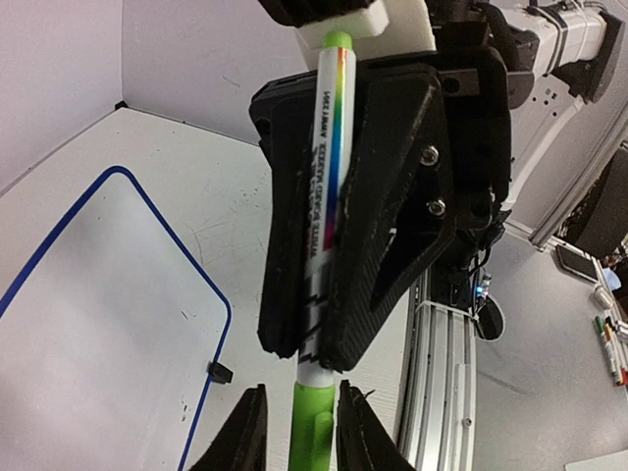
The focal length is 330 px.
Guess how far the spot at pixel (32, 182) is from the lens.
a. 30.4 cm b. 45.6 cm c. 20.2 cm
b. 45.6 cm
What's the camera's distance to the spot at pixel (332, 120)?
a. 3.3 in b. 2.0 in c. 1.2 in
a. 3.3 in
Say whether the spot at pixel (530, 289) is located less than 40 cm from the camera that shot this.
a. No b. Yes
a. No
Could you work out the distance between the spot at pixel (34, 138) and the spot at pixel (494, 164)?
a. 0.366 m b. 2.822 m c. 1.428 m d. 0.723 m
d. 0.723 m
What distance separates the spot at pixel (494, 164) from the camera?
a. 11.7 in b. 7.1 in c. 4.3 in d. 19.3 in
c. 4.3 in
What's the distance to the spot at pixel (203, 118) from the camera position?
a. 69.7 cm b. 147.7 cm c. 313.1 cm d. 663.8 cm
a. 69.7 cm
